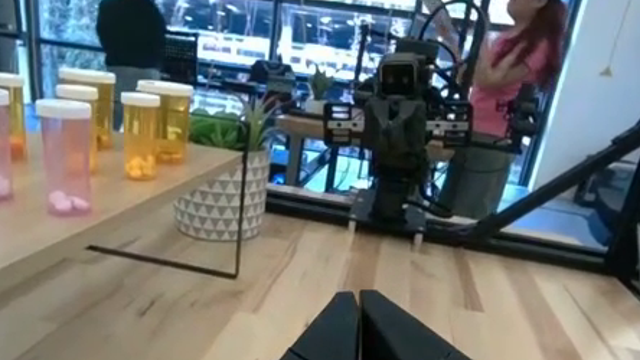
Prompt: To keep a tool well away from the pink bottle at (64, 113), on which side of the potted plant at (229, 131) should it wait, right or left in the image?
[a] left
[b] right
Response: [b] right

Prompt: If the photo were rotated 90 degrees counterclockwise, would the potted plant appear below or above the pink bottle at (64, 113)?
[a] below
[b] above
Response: [b] above

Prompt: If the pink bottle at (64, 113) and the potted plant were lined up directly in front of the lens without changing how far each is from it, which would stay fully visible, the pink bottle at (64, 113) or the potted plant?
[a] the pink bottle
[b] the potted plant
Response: [a] the pink bottle

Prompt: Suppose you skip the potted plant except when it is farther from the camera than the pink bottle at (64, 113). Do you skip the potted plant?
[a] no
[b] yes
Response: [a] no

